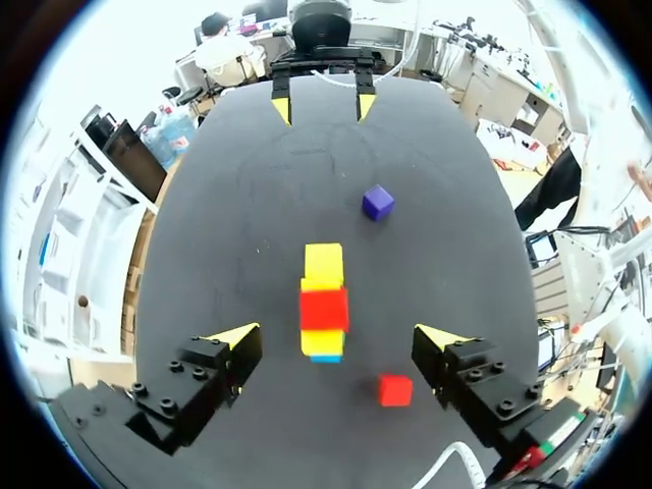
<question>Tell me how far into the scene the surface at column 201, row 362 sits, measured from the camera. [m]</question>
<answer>0.060 m</answer>
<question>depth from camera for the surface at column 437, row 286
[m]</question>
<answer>0.258 m</answer>
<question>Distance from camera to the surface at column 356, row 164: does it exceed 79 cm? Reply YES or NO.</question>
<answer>NO</answer>
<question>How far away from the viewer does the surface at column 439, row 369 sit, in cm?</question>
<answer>7.4 cm</answer>
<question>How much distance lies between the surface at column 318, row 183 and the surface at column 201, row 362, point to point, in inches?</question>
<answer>11.7 in</answer>
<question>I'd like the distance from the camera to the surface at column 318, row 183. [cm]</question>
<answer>31.9 cm</answer>
